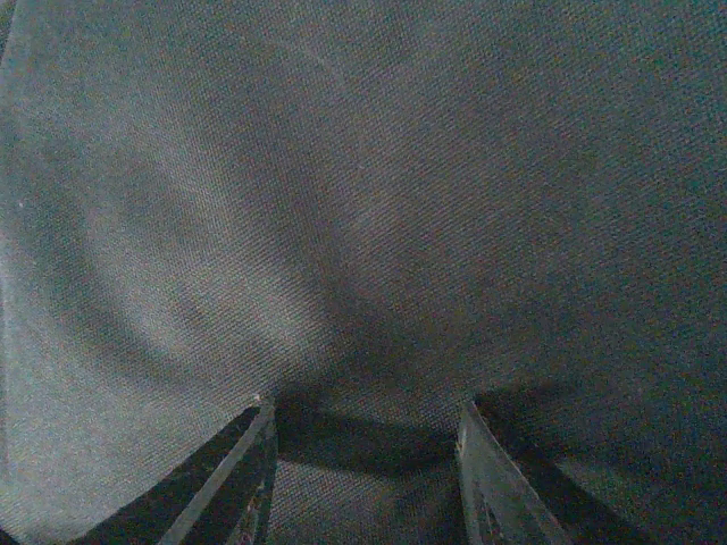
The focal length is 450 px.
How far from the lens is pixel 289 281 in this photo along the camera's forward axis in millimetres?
102

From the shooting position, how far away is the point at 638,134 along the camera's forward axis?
0.279 feet

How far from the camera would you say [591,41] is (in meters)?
0.088

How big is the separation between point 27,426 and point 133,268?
0.165 feet

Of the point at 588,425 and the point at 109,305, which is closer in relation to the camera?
the point at 588,425

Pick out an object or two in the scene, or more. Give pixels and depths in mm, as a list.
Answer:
- black fabric [364,227]: 101 mm

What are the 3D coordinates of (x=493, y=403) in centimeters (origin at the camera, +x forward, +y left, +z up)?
(8.8, -2.6, -2.6)

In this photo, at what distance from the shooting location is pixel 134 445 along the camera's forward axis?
11.0 cm

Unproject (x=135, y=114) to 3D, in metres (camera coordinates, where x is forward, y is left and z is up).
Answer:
(0.117, 0.061, 0.042)

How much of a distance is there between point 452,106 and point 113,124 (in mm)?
89

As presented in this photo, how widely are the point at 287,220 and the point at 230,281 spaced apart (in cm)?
2.0

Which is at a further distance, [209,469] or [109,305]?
[109,305]

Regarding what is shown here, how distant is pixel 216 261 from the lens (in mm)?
109

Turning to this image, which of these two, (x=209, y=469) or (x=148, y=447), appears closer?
(x=209, y=469)

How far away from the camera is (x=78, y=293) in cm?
11.6

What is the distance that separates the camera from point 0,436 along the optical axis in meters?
0.117

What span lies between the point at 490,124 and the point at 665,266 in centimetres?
4.4

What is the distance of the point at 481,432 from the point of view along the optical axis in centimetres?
7.8
